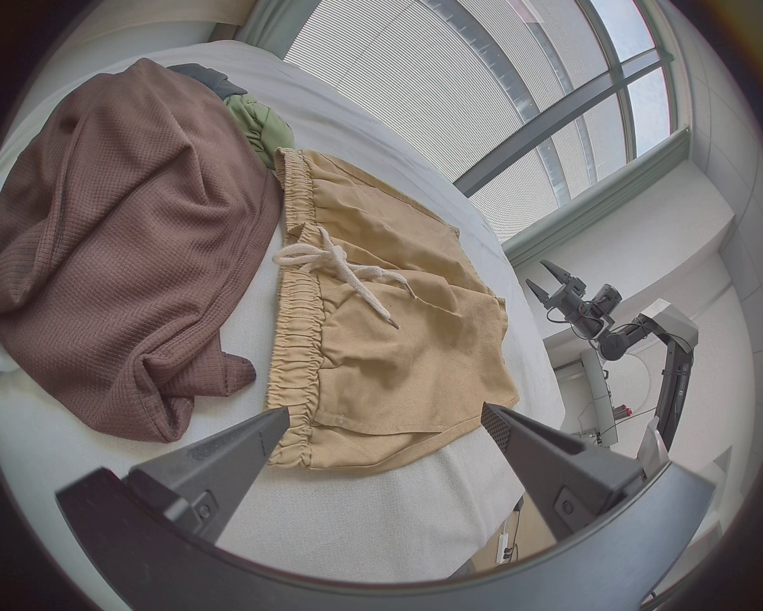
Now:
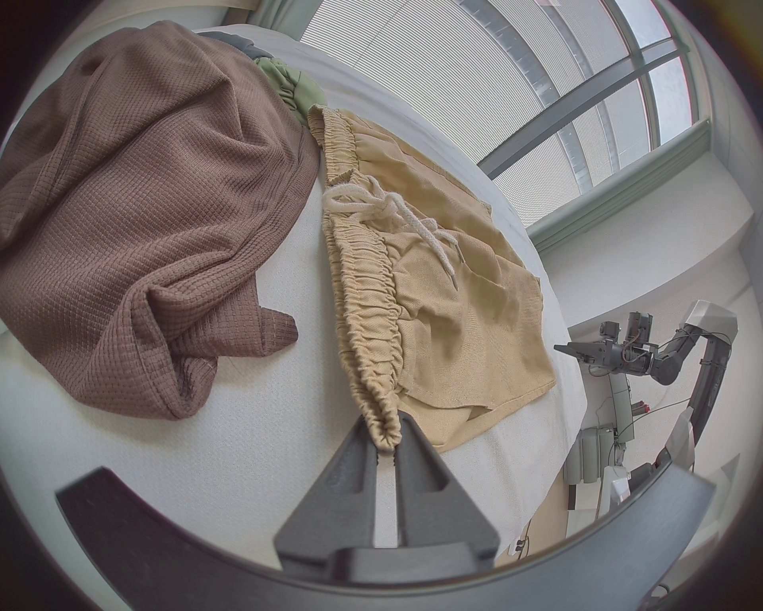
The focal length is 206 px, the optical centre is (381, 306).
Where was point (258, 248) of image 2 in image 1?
[220, 309]
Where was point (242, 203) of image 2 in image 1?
[208, 262]
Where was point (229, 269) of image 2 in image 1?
[198, 333]
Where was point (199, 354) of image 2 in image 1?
[181, 395]
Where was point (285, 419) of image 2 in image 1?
hidden
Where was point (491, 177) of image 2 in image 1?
[468, 194]
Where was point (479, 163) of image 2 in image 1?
[457, 181]
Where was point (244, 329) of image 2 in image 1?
[212, 377]
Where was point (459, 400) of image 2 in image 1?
[397, 428]
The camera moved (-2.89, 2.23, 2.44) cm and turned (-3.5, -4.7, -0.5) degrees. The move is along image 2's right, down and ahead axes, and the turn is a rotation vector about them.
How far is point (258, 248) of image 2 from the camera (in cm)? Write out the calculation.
Match in image 1: (220, 309)
Lens distortion: too large to triangulate
Depth by eye ≈ 9.0 cm
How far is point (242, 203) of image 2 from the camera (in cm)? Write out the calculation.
Match in image 1: (208, 262)
Lens distortion: too large to triangulate
Depth by eye ≈ 9.8 cm
